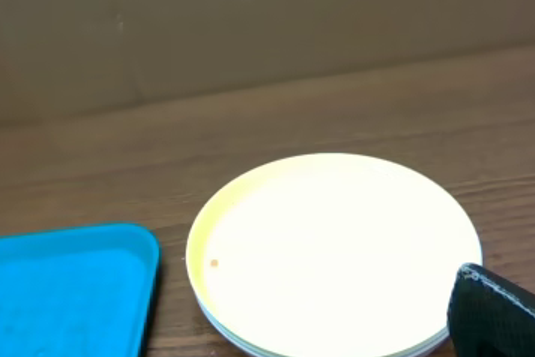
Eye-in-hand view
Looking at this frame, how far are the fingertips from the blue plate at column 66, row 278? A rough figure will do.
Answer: 315 millimetres.
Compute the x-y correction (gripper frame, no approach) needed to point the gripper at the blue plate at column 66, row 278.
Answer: 115 millimetres left, 201 millimetres down.
